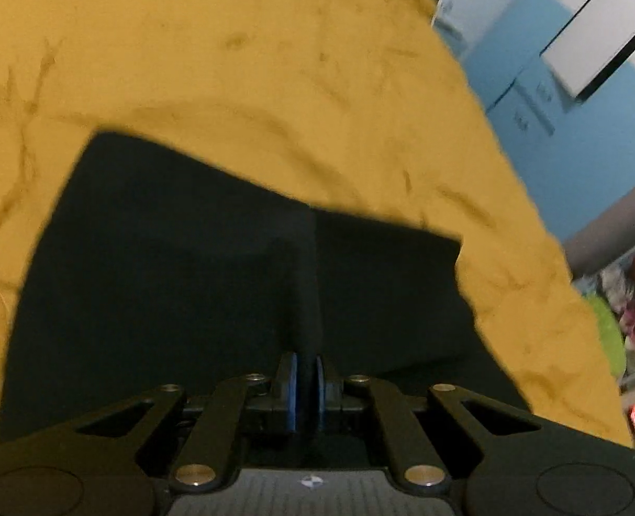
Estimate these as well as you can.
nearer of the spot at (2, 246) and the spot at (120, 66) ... spot at (2, 246)
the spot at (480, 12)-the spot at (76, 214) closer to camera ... spot at (76, 214)
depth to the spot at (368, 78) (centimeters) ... 46.5
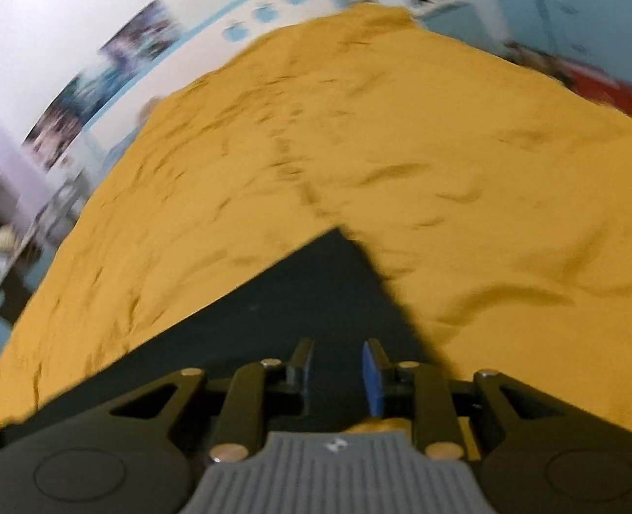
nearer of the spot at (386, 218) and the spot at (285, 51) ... spot at (386, 218)
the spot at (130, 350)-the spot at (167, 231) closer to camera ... spot at (130, 350)
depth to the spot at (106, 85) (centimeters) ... 153.5
